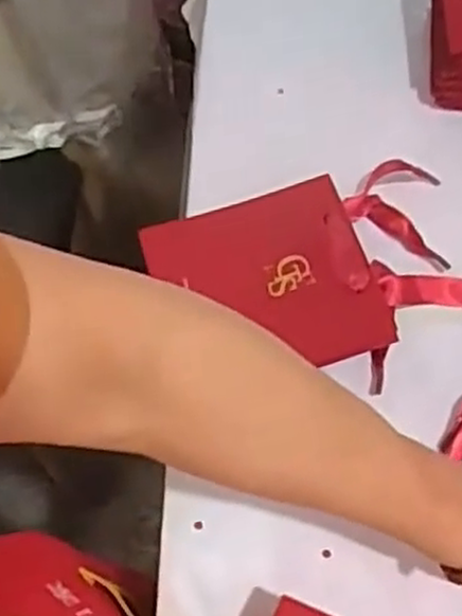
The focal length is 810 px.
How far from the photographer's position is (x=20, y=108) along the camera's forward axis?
1.129m

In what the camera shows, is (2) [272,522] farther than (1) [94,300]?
Yes

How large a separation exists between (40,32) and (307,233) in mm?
732

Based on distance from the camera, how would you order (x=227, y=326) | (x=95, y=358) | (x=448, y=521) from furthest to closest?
(x=448, y=521) → (x=227, y=326) → (x=95, y=358)

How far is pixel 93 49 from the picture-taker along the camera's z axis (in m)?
1.187

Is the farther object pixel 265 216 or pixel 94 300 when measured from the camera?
pixel 265 216

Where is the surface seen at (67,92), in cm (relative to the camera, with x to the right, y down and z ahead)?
(-21.5, -28.4, 112.6)

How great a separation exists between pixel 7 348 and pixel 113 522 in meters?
1.143

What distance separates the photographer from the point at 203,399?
0.996ft

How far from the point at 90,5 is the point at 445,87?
65.5 cm

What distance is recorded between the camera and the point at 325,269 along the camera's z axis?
1.739ft

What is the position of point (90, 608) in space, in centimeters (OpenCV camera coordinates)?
(-7.9, 16.9, 45.2)

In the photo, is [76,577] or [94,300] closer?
[94,300]

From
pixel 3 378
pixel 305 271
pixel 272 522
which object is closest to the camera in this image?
pixel 3 378

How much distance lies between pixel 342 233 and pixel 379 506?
0.772 feet

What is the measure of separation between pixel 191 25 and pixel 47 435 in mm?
593

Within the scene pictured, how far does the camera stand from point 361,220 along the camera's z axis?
57.2 cm

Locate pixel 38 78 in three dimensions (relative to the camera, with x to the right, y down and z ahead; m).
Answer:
(-0.245, -0.293, 1.096)

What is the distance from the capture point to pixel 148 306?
0.924ft

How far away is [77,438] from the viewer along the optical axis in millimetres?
290

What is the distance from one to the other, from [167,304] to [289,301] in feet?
0.802

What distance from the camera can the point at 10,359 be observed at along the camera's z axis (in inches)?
9.13

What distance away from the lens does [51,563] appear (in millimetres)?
468
